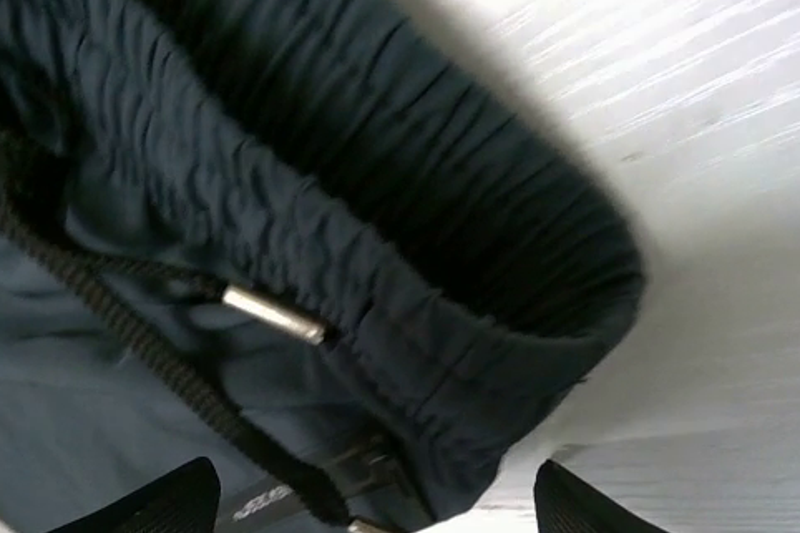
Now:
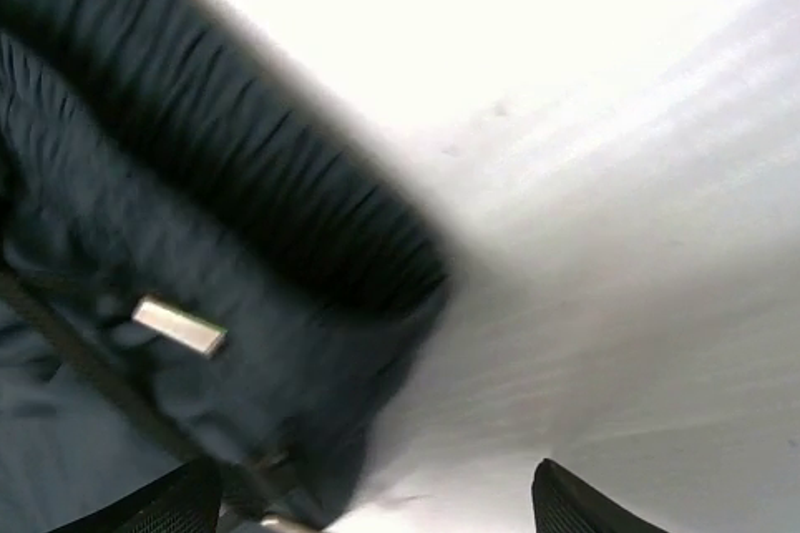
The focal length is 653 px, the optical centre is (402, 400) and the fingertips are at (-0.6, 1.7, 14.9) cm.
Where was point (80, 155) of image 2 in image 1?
[171, 116]
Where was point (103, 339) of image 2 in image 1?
[177, 316]
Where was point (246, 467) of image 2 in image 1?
[323, 465]
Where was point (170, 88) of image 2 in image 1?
[288, 31]
